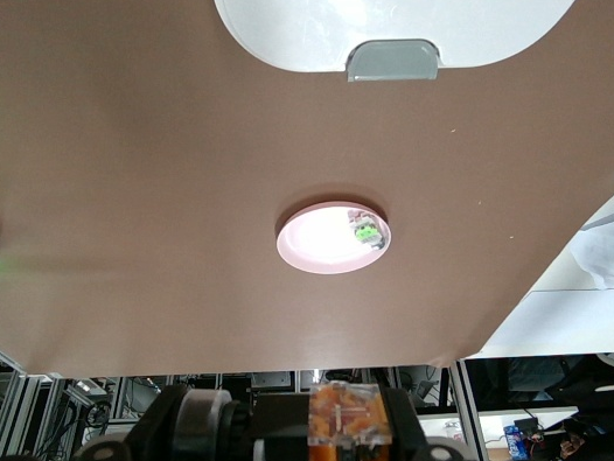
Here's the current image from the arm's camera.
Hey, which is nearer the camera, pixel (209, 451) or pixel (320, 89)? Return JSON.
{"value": "pixel (209, 451)"}

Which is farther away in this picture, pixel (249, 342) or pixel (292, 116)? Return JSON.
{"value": "pixel (249, 342)"}

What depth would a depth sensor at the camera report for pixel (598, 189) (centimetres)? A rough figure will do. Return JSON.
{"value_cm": 69}

